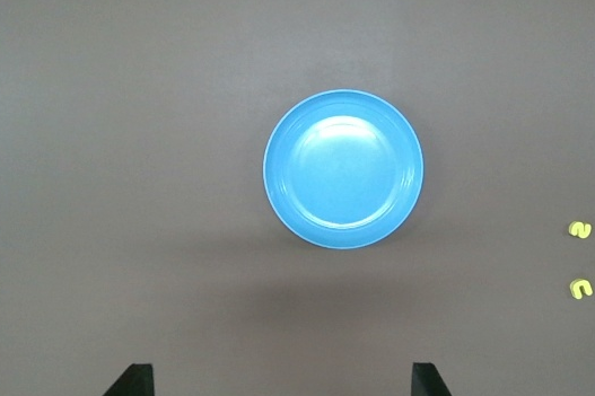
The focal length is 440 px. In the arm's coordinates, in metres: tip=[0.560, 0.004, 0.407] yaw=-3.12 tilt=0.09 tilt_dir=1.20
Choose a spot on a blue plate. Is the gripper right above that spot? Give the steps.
Blue plate: at (342, 163)
Going straight down, the gripper lands at: (314, 201)
Gap right in the picture ≈ 0.036 m
Gap up in the picture ≈ 0.048 m
Picture right, in the arm's axes = (cos(yaw), sin(yaw)) = (cos(-3.12), sin(-3.12)) = (-1.000, -0.022)
Picture up, in the arm's axes = (-sin(yaw), cos(yaw)) = (0.022, -1.000)
Move = gap right · picture right + gap up · picture up = 0.036 · (-1.000, -0.022) + 0.048 · (0.022, -1.000) = (-0.035, -0.049) m
New position = tip + move = (0.560, 0.004) + (-0.035, -0.049) = (0.525, -0.045) m
Length of the move = √((-0.035)² + (-0.049)²) = 0.060 m
Lined up (within 0.02 m)? 0.060 ≥ 0.02, so no
